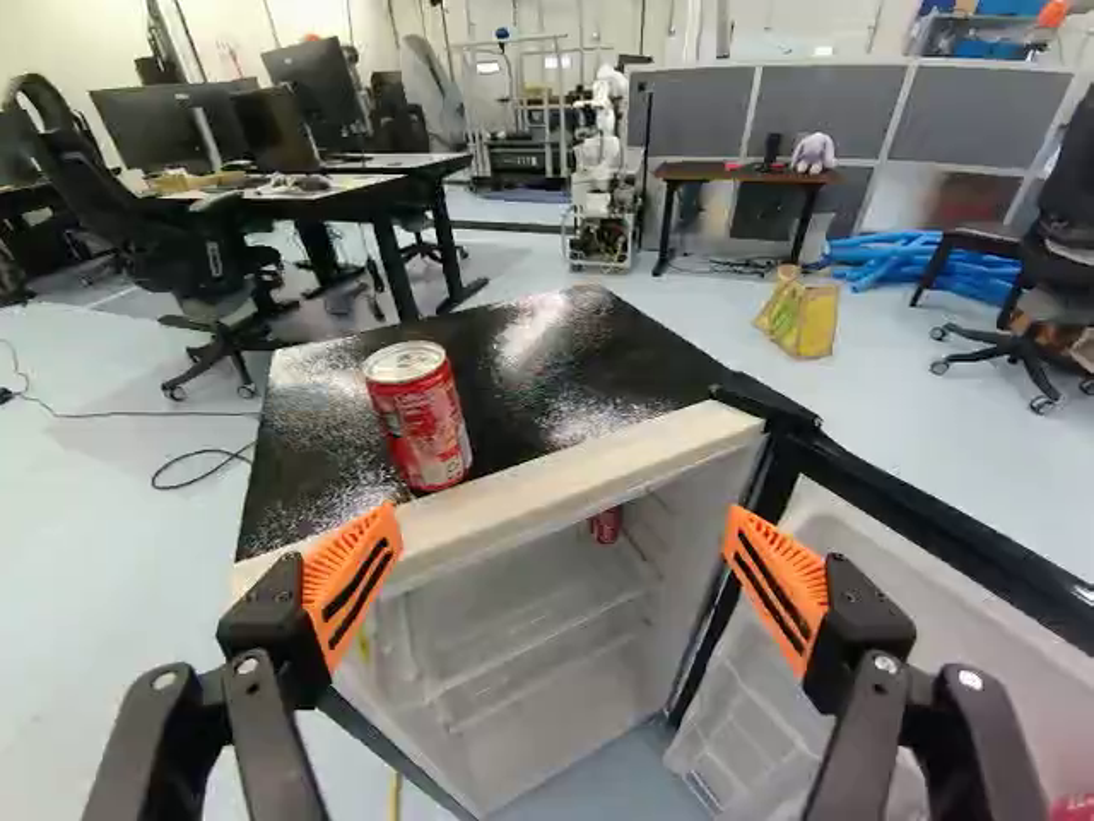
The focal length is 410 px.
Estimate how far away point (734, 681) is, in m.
0.483
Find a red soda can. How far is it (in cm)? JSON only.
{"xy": [605, 525], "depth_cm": 70.8}
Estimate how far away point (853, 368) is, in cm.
191.6
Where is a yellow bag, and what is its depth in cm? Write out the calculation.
Pixel: (799, 315)
Edges: (770, 299), (835, 329)
Apparent span = sqrt((835 - 770)^2 + (329 - 299)^2) = 72 px
Actual span: about 38.0 cm
Depth = focal length * actual span / apparent span = 410 * 38.0 / 72 = 216.4 cm
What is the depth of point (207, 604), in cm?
107.2
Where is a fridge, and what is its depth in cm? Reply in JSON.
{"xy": [522, 640], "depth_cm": 61.3}
